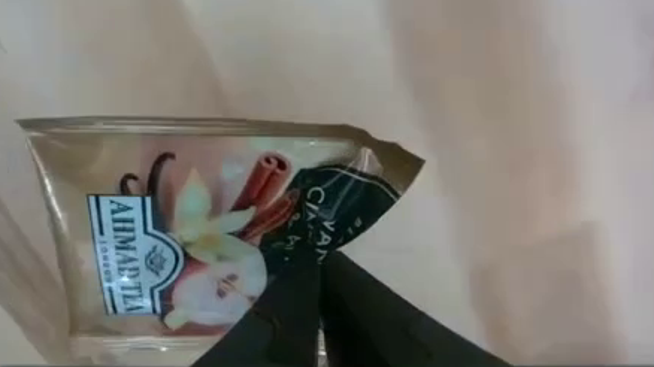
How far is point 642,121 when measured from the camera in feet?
0.47

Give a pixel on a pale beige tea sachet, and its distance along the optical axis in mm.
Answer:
(184, 230), 104 mm

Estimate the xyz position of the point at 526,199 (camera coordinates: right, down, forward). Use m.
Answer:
(0.057, 0.004, 0.147)

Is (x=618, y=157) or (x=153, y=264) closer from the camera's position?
(x=153, y=264)

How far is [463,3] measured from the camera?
0.407 feet

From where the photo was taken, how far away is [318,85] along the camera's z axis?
0.12 meters

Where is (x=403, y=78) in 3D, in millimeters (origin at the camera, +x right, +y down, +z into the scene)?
(19, -27, 129)

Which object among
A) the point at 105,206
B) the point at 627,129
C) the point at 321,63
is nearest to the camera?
the point at 105,206

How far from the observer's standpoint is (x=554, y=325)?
0.17 meters

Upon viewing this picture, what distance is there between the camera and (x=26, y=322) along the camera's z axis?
0.446 ft

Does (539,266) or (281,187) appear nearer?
(281,187)

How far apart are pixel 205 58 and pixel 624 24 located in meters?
0.11

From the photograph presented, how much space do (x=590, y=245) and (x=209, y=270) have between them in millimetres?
116

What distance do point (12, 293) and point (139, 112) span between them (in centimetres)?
6.8

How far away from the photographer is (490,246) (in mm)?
151

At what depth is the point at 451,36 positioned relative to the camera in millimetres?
127

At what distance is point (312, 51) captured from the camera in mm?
122
